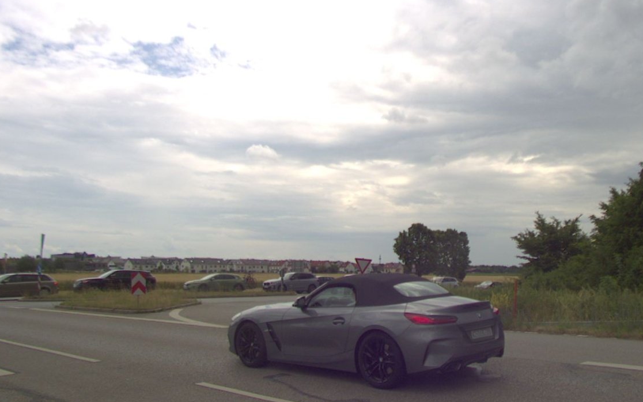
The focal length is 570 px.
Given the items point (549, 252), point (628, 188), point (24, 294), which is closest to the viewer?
point (628, 188)

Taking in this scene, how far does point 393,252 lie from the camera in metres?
73.5

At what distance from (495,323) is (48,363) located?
758cm

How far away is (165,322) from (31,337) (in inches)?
140

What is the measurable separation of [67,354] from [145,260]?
9898mm

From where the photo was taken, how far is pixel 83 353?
10.7 meters

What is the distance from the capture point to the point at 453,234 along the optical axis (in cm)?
7728

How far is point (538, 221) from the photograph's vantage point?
4364 centimetres

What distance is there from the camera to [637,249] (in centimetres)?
2367

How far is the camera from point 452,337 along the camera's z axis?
5.90 meters

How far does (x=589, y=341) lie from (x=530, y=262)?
39847 millimetres

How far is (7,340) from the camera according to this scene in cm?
1345

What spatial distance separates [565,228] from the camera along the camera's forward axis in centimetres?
4318

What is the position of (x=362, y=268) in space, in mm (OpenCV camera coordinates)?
(1993, 3108, 26894)

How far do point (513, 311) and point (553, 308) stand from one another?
47 cm

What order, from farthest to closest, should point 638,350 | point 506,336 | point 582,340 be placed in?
point 638,350, point 582,340, point 506,336

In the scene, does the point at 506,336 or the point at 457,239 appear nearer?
the point at 506,336

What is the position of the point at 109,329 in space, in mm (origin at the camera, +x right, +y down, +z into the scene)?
(-5462, 3267, 15283)

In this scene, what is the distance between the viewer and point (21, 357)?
10.5 m

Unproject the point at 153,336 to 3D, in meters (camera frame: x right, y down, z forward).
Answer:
(-3.75, 3.00, 13.16)

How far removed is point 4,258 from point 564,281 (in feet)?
120

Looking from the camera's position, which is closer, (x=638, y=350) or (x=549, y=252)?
(x=638, y=350)

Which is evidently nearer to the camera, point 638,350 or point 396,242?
point 638,350
